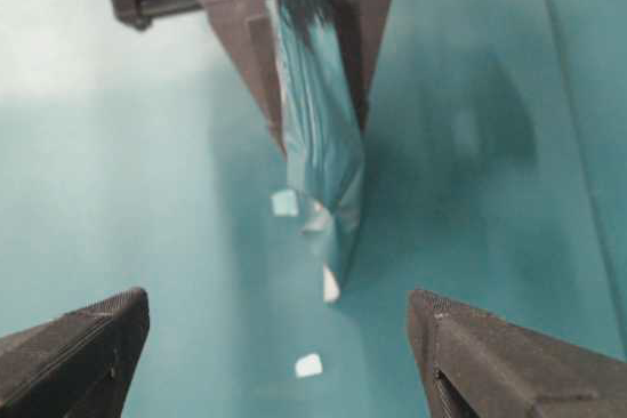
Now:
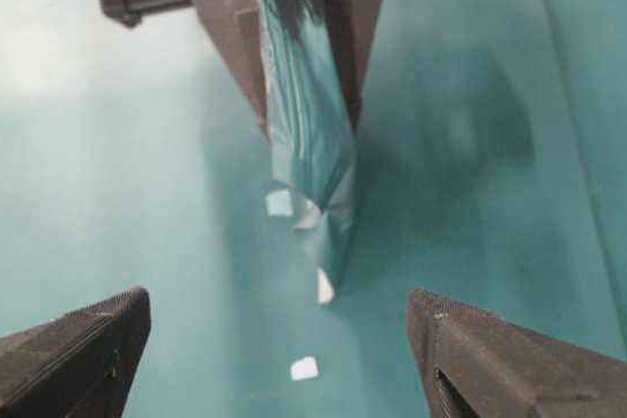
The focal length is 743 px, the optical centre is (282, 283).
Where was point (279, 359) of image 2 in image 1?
[284, 356]
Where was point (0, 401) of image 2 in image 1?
on the gripper
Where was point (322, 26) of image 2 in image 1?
[332, 34]
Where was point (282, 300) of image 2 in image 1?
[288, 299]
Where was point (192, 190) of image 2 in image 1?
[199, 189]
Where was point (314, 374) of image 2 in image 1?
[318, 371]
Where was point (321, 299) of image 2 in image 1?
[327, 298]
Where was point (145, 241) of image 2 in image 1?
[153, 240]
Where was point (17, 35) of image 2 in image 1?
[26, 36]
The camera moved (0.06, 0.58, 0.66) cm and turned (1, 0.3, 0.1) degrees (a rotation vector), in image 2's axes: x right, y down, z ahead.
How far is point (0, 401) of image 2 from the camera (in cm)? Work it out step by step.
Same point in image 1: it moves with the camera, so can't triangulate
Estimated depth ≈ 9.4 cm
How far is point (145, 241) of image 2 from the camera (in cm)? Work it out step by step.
Same point in image 1: (153, 240)
Lens distortion: small
Without the rotation = (153, 240) rotated by (-1, -0.3, -0.1) degrees = (149, 253)
Parallax in y = 253 − 241 = 12 px
Pixels from centre = 253 − 283 = -30 px
Depth = (focal length × move down − pixels from centre × move ahead) ÷ parallax = (743 × 0.58 − (-30) × 0.66) ÷ 12 = (430.94 − (-19.8)) ÷ 12 = 450.74 ÷ 12 = 37.6 cm
